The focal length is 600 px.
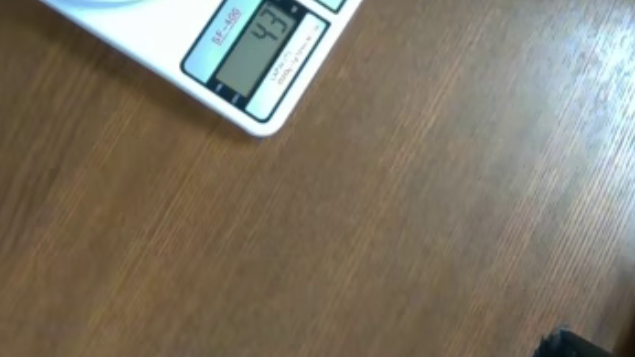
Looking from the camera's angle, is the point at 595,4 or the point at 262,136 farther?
the point at 595,4

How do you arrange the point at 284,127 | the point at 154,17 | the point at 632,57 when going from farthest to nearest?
the point at 632,57 > the point at 284,127 > the point at 154,17

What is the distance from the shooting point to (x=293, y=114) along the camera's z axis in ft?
1.093

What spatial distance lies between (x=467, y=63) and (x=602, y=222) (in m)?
0.116

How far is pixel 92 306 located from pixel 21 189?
75 mm

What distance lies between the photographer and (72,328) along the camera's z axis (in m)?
0.308

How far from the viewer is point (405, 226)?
1.093 feet

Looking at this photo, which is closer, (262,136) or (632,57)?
(262,136)

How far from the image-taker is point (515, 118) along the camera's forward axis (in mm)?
347

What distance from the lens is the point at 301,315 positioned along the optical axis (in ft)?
1.056

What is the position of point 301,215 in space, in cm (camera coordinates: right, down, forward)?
(-1.0, 2.0, 32.8)

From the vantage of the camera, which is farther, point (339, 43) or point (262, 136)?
point (339, 43)

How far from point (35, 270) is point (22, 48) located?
0.125 metres

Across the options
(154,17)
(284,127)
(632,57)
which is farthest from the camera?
(632,57)

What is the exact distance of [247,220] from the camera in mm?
324

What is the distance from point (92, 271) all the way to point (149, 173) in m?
0.061

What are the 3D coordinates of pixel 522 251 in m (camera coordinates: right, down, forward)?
(0.111, 0.040, 0.339)

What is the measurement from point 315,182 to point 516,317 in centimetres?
13.1

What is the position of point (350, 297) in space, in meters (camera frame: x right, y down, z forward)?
(0.017, 0.064, 0.326)

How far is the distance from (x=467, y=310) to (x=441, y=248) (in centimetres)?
3.5

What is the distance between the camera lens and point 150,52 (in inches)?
11.99

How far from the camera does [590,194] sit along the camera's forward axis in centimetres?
34.6

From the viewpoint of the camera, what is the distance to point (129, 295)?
31.3 centimetres
